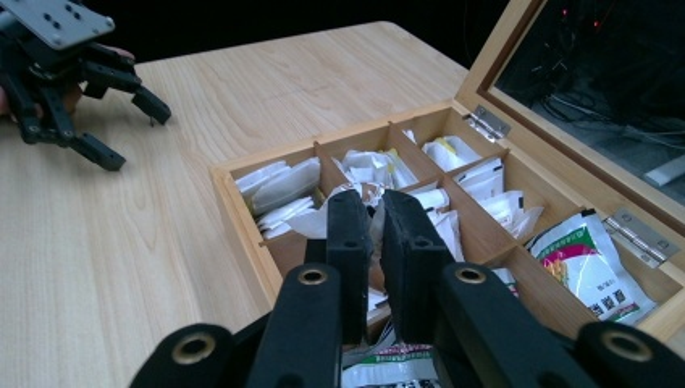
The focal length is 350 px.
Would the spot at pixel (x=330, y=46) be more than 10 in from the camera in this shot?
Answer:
Yes.
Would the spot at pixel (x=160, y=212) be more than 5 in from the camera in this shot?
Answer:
Yes.
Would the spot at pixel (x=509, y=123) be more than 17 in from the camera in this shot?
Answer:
No.
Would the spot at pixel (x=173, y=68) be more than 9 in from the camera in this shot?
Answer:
Yes.
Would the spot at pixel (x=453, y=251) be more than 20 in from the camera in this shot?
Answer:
No.
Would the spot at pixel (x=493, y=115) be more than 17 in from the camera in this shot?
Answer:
No.
